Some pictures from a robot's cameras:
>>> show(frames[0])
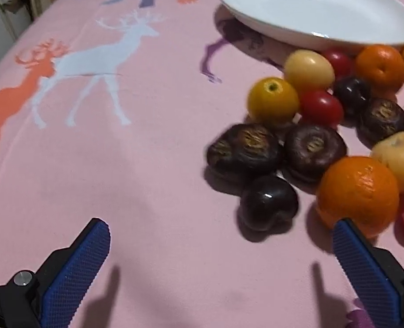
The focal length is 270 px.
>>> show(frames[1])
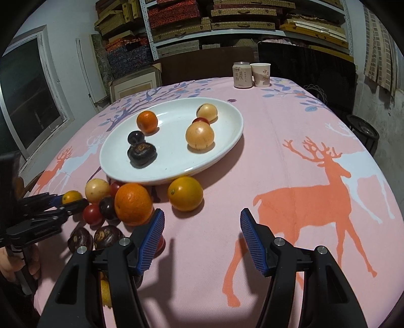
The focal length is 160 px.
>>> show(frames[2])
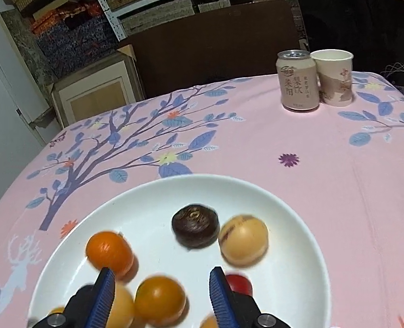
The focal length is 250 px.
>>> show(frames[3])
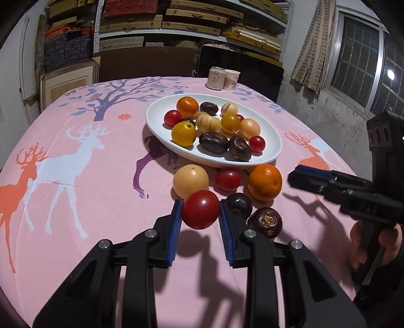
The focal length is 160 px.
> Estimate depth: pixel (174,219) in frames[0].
15.7 cm or so.
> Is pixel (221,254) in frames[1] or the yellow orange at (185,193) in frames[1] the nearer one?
It's pixel (221,254) in frames[1].
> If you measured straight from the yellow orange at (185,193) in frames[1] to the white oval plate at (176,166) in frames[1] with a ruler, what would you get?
Looks like 7.4 cm.
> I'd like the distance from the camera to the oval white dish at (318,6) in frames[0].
29.7 cm from the camera.
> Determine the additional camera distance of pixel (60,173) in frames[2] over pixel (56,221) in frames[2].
Just about 11.5 cm.
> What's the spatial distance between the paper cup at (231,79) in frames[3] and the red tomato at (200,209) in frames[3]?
I get 59.6 cm.
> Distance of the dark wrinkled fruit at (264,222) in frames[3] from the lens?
Its depth is about 14.7 cm.
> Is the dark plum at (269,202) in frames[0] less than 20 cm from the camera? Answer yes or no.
Yes.
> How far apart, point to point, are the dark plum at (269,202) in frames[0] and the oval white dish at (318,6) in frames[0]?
30.7 cm
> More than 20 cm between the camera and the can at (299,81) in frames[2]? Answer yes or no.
Yes.
